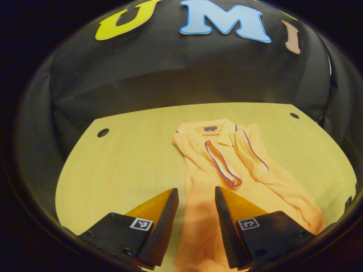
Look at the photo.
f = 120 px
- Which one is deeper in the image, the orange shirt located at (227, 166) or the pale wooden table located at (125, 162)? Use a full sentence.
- Between the pale wooden table located at (125, 162) and the orange shirt located at (227, 166), the more distant from the lens is the pale wooden table.
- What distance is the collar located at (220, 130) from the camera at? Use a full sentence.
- Seen from the camera, the collar located at (220, 130) lies at a depth of 31.7 cm.
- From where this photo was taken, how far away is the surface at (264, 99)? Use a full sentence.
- The camera is separated from the surface at (264, 99) by 43.3 cm.
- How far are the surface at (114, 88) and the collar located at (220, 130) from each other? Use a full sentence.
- The Euclidean distance from the surface at (114, 88) to the collar located at (220, 130) measures 46.9 cm.
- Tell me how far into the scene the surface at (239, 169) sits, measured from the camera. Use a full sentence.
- The surface at (239, 169) is at a depth of 21.4 cm.
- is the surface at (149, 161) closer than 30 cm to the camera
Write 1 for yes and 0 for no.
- 1
